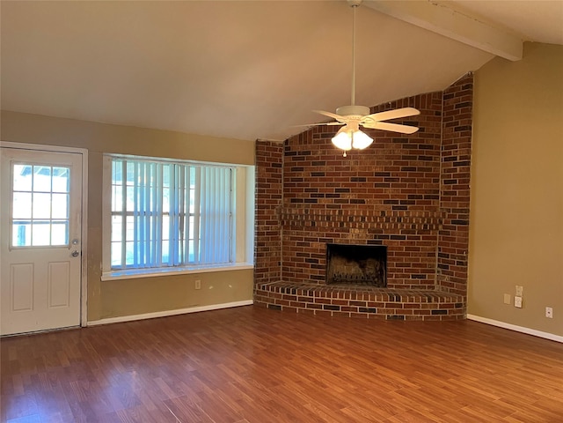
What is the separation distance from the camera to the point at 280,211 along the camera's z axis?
5500 millimetres

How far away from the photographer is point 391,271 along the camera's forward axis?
17.0 feet

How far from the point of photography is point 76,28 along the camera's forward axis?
292cm

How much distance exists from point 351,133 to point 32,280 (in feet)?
11.3

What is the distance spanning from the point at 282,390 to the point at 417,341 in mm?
1763

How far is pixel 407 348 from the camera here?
12.3ft

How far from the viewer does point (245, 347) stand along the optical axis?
372 centimetres

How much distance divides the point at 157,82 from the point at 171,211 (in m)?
1.77

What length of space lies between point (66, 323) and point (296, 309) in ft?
8.53

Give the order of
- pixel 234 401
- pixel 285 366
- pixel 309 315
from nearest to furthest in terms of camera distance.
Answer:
pixel 234 401, pixel 285 366, pixel 309 315

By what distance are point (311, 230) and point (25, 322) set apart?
3399mm

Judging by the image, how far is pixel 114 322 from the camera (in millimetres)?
4391

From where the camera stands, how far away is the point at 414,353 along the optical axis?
3613 mm

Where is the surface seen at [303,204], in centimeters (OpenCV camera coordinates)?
(31, -10, 542)

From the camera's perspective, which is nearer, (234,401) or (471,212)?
(234,401)

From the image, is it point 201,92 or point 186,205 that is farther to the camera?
point 186,205

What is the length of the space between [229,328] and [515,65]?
4307 millimetres

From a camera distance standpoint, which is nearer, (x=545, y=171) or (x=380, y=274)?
(x=545, y=171)

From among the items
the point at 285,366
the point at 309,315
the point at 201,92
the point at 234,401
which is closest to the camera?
the point at 234,401

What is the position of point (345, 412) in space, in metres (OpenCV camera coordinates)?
(0.41, 1.29, 2.54)

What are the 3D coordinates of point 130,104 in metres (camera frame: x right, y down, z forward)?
(-1.53, -1.08, 3.99)

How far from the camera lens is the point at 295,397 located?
273 centimetres

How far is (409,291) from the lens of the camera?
506cm
